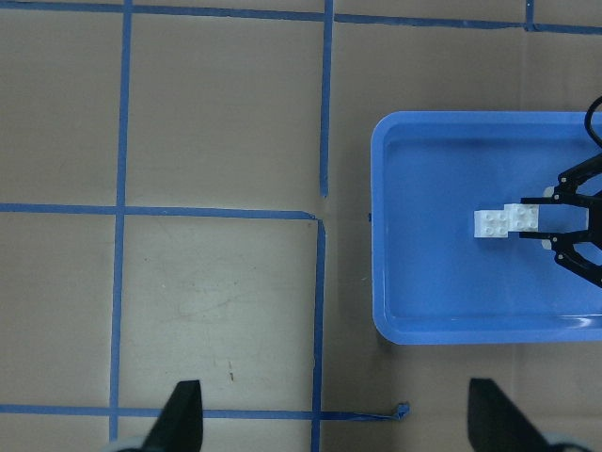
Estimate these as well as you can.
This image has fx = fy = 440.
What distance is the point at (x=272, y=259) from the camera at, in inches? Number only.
21

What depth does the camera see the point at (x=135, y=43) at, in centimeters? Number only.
52

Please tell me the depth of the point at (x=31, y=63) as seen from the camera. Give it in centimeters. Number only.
52

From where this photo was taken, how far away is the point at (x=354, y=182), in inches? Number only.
21

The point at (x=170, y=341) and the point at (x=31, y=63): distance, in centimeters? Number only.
37

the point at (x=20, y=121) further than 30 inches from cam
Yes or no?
No

